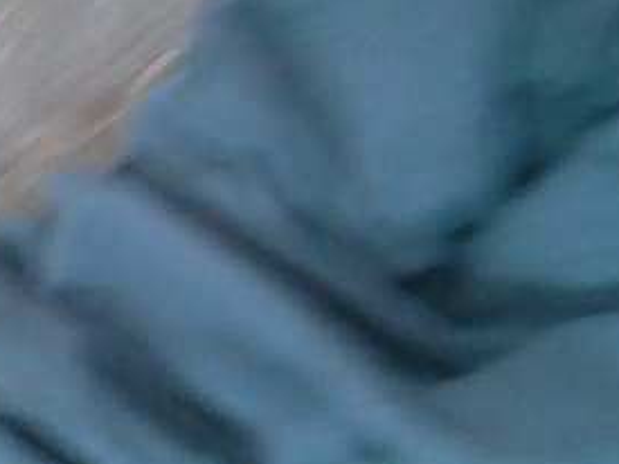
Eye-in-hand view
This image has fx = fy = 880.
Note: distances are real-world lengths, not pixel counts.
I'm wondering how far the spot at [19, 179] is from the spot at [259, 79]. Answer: 5.9 in
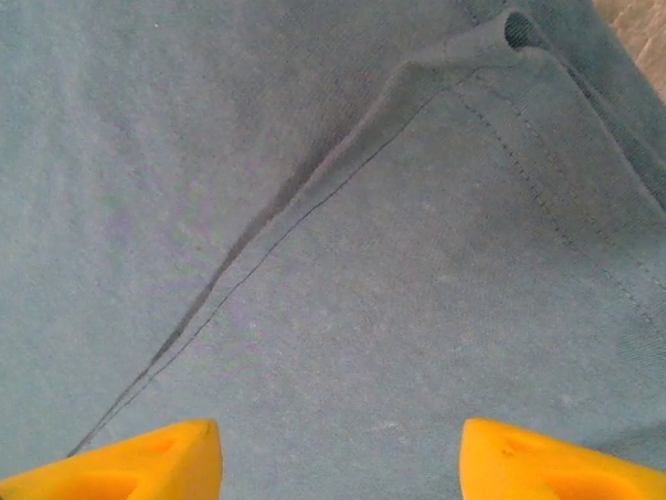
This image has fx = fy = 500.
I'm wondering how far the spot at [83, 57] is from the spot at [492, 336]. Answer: 5.8 in
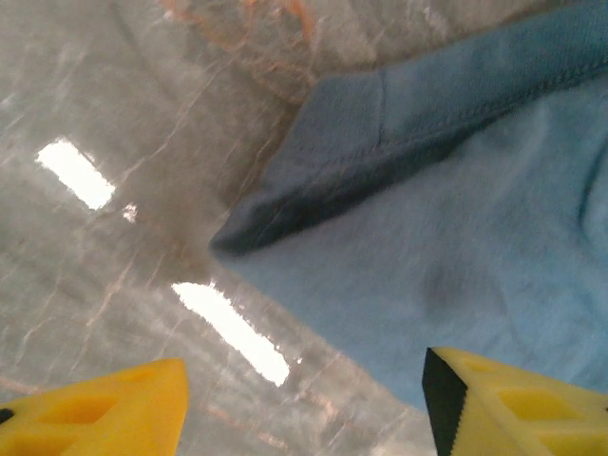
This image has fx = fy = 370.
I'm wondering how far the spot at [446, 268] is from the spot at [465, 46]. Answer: 2.3 in
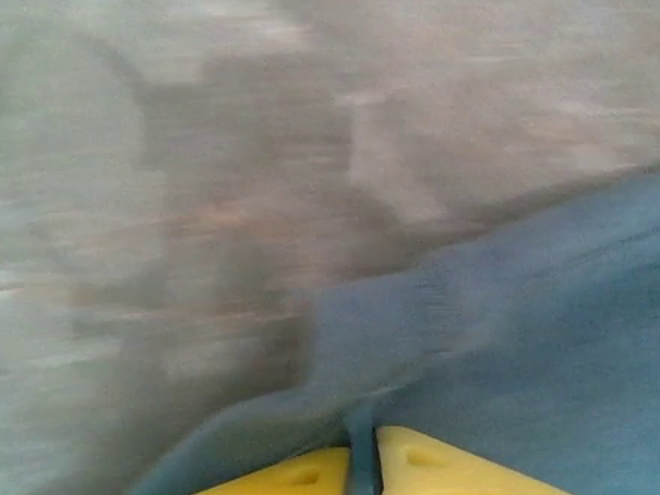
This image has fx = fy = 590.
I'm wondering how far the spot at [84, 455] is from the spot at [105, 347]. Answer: 0.7 in
